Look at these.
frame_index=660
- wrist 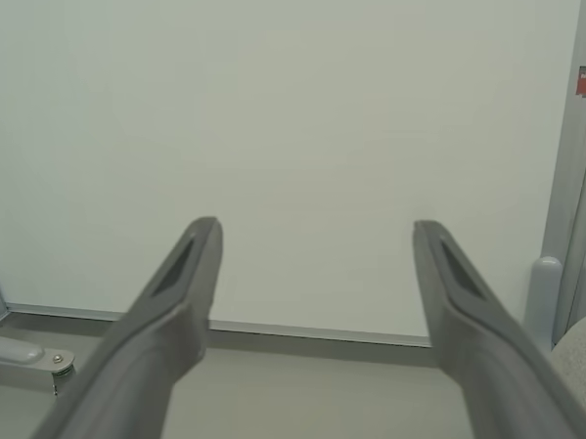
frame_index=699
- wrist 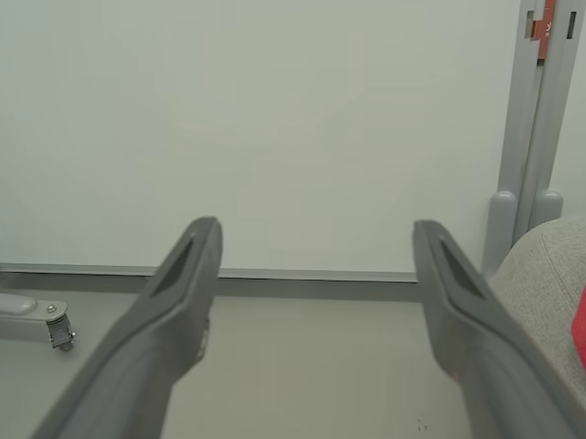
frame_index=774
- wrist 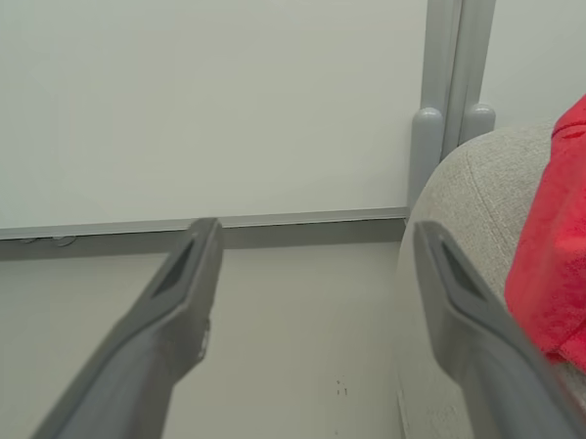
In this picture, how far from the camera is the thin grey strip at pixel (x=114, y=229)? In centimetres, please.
about 73.9 cm
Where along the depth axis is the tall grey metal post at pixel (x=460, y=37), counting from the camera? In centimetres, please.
about 56.8 cm
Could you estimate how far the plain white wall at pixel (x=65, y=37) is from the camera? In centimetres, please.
about 56.6 cm
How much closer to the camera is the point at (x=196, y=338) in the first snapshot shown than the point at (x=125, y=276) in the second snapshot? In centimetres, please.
87.6 cm
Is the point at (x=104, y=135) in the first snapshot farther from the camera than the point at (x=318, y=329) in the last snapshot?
yes
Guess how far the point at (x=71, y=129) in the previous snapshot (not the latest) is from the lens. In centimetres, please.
about 79.2 cm
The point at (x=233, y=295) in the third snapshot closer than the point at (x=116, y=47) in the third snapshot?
no
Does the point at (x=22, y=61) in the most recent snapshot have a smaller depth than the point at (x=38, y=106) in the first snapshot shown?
yes
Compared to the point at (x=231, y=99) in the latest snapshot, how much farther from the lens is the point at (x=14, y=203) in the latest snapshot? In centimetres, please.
about 10.1 cm
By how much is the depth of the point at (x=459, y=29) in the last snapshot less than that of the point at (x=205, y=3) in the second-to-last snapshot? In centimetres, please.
10.1 cm
